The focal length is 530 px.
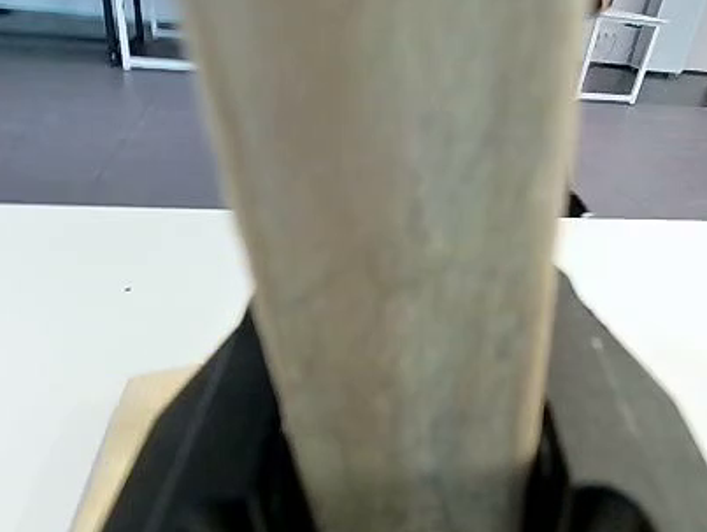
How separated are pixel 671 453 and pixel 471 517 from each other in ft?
0.071

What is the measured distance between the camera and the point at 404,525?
0.061 metres

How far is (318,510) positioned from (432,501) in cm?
1.3

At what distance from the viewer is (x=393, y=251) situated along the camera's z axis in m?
0.050

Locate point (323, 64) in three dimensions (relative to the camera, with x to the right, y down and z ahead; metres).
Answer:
(-0.002, -0.016, 0.042)

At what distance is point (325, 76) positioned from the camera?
4.3 cm

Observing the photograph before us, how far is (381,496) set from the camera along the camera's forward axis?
59 millimetres

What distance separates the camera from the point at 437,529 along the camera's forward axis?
61 mm

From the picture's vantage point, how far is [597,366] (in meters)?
0.060

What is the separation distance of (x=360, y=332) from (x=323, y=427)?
0.037 ft

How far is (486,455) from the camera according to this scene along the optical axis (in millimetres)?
56

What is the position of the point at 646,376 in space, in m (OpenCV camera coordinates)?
(0.033, 0.012, 0.059)

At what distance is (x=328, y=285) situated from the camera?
2.04 inches

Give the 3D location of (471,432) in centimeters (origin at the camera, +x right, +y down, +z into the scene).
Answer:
(1.2, 1.7, 5.5)

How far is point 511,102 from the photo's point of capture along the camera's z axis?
0.142 ft
